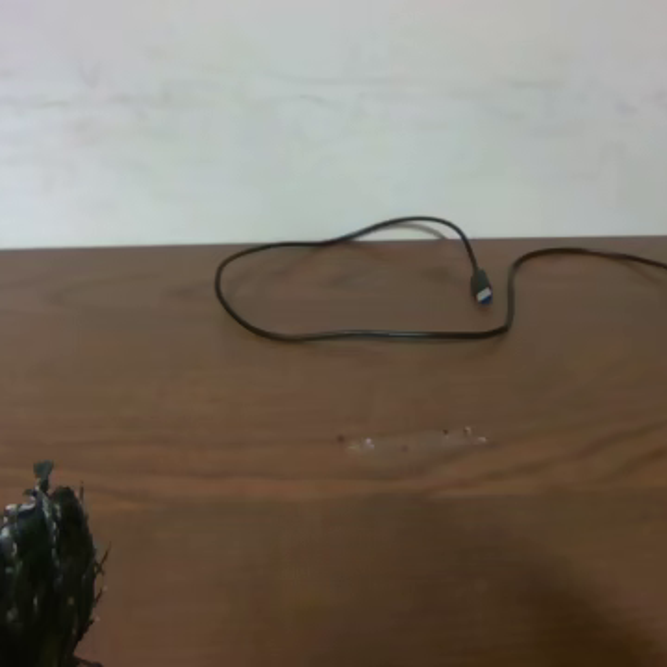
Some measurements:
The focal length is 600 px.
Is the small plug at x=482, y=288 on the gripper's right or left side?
Going by the photo, right.
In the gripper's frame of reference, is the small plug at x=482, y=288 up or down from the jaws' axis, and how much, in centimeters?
It's 10.9 centimeters down.
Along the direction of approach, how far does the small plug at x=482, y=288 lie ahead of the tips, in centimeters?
Something like 41.1 centimeters.
